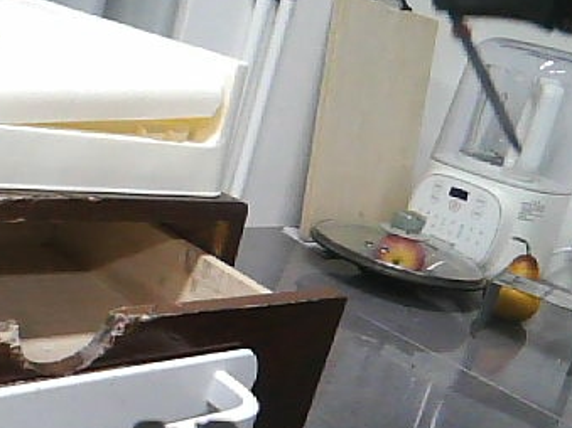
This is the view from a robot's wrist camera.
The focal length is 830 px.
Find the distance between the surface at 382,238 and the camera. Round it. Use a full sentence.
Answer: Seen from the camera, the surface at 382,238 lies at a depth of 123 centimetres.
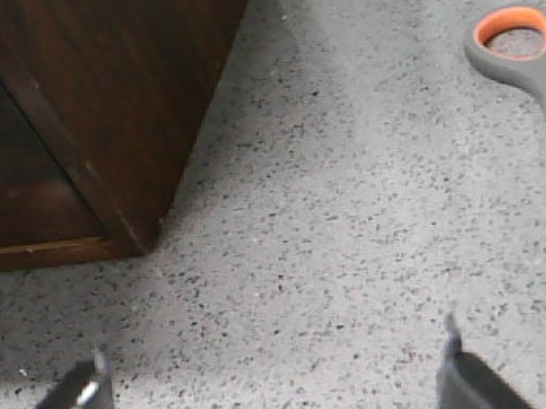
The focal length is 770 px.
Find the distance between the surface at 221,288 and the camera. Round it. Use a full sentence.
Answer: Seen from the camera, the surface at 221,288 lies at a depth of 31 centimetres.
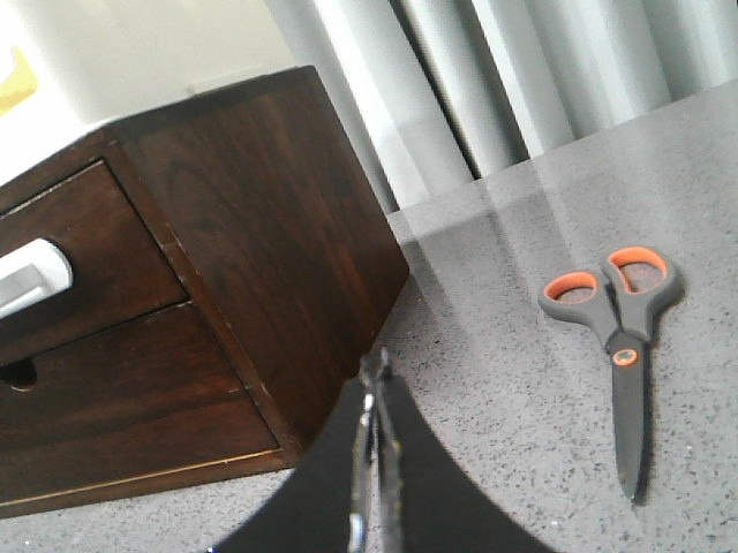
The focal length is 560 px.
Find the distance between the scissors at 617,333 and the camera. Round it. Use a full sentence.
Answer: Seen from the camera, the scissors at 617,333 lies at a depth of 29 centimetres.
